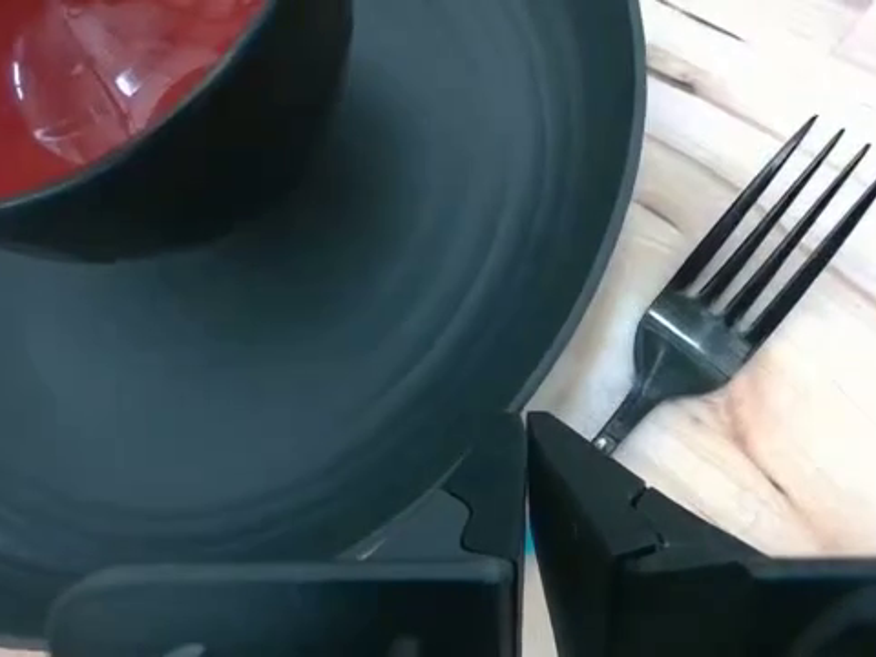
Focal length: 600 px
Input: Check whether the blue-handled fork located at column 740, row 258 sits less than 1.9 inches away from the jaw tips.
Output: Nope.
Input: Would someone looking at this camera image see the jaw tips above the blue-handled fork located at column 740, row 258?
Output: Nope.
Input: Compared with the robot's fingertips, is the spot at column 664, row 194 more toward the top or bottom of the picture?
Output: Top.
